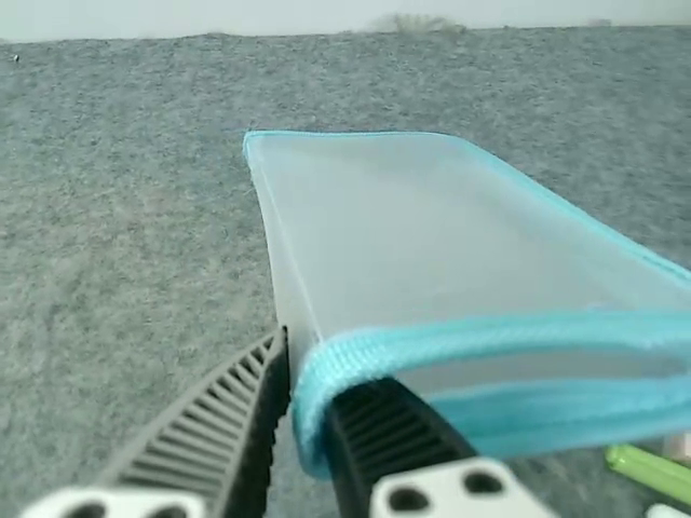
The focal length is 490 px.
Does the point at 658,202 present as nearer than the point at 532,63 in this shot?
Yes

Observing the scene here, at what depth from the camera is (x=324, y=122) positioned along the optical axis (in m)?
0.309

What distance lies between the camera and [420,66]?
0.348 meters

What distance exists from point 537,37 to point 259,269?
287mm

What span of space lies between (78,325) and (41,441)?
5.2 centimetres

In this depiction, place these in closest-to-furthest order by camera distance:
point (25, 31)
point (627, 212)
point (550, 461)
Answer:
point (550, 461) < point (627, 212) < point (25, 31)

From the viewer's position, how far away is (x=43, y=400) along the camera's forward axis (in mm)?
201

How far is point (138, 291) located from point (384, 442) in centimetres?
18.1

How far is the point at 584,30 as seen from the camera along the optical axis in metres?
0.374

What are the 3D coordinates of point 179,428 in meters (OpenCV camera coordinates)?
(-0.030, 0.030, 0.088)

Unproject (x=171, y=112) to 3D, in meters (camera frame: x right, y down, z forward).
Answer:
(-0.111, -0.095, 0.314)

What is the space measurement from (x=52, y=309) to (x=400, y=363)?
0.197 m

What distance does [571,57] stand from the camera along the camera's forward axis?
0.352 metres

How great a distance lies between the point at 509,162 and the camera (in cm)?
28.6

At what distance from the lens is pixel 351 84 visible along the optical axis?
1.097ft

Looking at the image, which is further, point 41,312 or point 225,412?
point 41,312

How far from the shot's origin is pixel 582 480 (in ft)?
0.593
